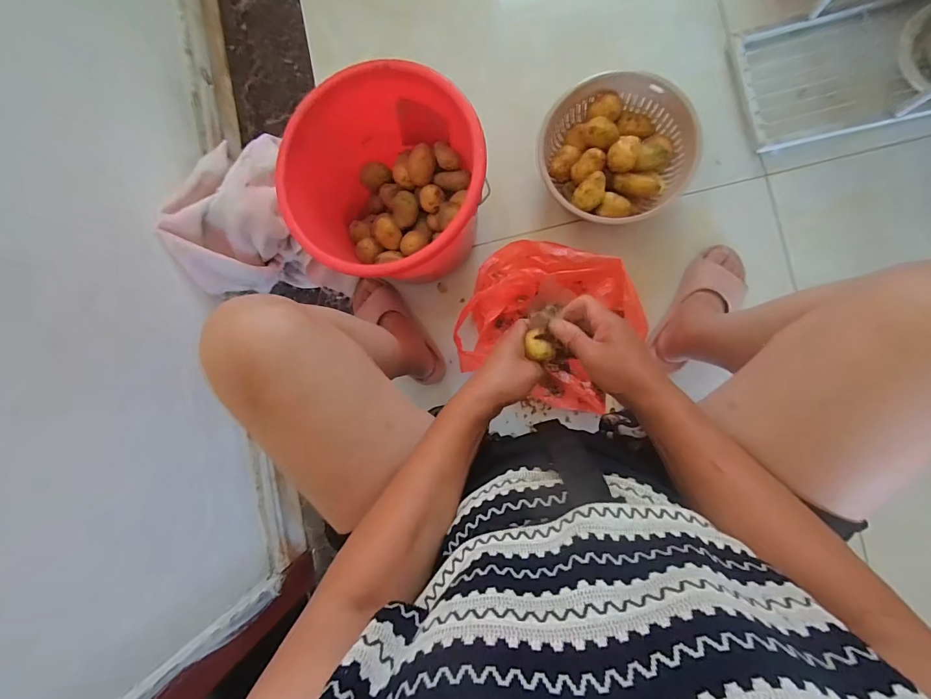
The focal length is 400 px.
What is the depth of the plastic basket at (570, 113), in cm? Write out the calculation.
Edges: (536, 148), (701, 148)
Real span: about 28.2 cm
Apparent span = 701 - 536 = 165 px
Depth = focal length * real span / apparent span = 400 * 28.2 / 165 = 68.4 cm
